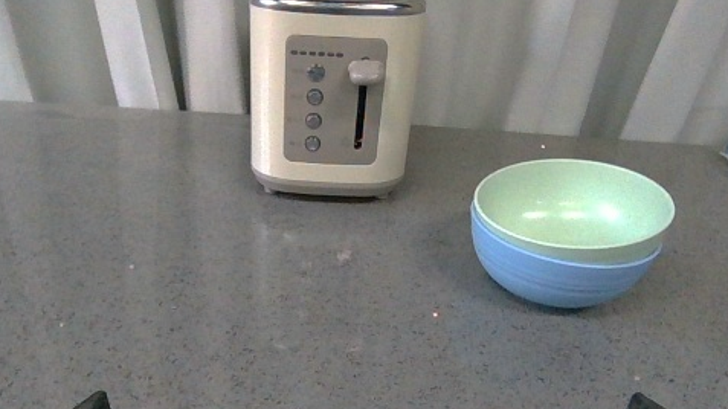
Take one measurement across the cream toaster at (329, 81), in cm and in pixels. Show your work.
Real size: about 14.1 cm
Edge pixels: (252, 78), (413, 85)
Apparent size = sqrt((413 - 252)^2 + (85 - 78)^2) = 161 px
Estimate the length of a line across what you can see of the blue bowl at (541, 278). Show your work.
Real size: about 11.0 cm
Edge pixels: (475, 247), (636, 283)
Apparent size = sqrt((636 - 475)^2 + (283 - 247)^2) = 165 px
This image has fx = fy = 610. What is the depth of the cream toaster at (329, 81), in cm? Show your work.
Depth = focal length * real size / apparent size = 610 * 14.1 / 161 = 53.4 cm
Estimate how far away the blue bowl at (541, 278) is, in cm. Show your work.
Depth = focal length * real size / apparent size = 610 * 11.0 / 165 = 40.7 cm
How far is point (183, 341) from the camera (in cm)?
40.5
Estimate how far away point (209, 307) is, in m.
0.44
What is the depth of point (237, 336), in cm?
41.0
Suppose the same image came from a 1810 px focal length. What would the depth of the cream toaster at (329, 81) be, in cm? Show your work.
Depth = focal length * real size / apparent size = 1810 * 14.1 / 161 = 158.5 cm
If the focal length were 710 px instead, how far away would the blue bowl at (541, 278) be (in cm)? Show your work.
Depth = focal length * real size / apparent size = 710 * 11.0 / 165 = 47.3 cm
